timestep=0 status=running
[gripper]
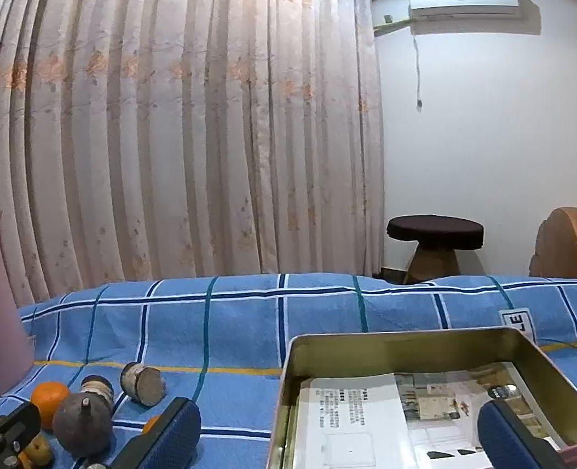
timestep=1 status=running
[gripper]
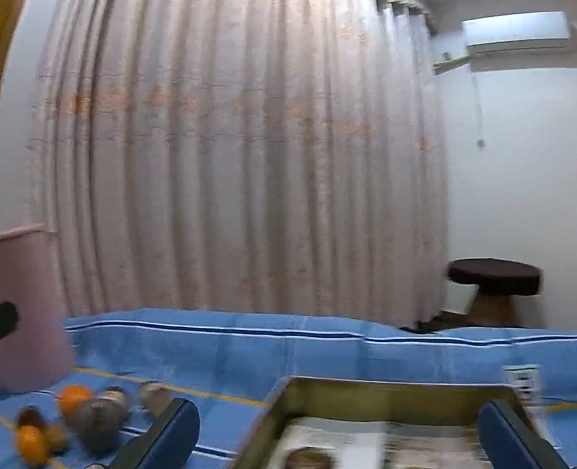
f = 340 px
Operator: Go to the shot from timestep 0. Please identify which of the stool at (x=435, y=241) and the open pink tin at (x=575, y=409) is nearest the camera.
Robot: open pink tin
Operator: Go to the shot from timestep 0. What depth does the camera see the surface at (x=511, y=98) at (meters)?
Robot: 1.84
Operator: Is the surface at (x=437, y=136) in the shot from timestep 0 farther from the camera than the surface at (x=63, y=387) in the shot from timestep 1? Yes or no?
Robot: Yes
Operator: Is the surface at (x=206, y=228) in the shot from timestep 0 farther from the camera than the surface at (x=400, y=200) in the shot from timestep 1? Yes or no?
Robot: No
